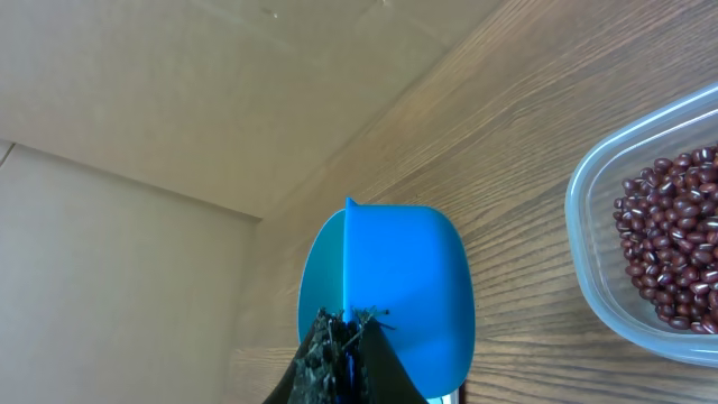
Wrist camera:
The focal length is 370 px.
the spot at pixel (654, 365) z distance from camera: 21.2 cm
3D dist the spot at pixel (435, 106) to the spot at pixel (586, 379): 34.7 cm
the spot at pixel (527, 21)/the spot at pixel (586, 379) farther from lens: the spot at pixel (527, 21)
